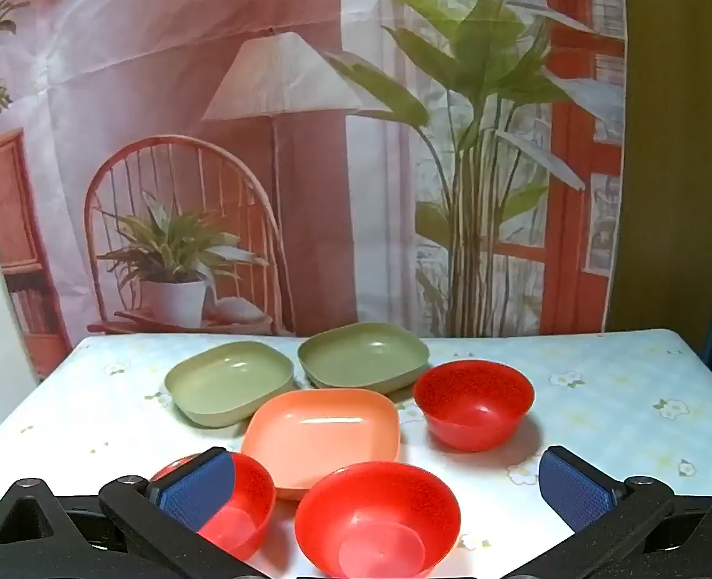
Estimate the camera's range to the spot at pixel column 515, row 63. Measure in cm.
It's 54.9 centimetres away.
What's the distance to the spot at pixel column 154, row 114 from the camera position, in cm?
67.4 centimetres, roughly.
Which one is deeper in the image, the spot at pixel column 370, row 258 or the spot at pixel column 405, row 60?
The spot at pixel column 370, row 258, by depth.
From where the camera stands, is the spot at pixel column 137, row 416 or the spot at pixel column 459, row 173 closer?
The spot at pixel column 137, row 416, it seems.
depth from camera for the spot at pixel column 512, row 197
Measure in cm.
The spot at pixel column 512, row 197 sits about 61.7 centimetres away.
